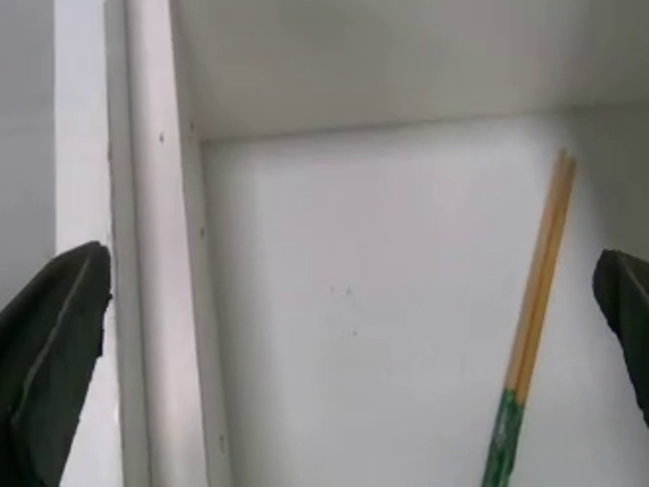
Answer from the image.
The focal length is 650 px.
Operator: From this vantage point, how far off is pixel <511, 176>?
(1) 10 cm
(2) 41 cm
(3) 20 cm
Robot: 2
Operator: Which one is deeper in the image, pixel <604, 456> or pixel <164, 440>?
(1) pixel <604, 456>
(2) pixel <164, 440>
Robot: 1
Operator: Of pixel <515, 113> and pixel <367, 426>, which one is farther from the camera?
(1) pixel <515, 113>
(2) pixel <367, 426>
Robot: 1
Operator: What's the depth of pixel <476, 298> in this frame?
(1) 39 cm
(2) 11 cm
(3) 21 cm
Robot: 1
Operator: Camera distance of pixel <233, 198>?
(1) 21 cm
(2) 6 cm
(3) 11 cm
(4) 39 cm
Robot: 4
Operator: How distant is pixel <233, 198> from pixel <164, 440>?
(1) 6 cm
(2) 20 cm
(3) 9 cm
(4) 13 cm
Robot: 2
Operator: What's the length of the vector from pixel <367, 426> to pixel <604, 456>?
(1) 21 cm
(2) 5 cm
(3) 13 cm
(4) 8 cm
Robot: 3
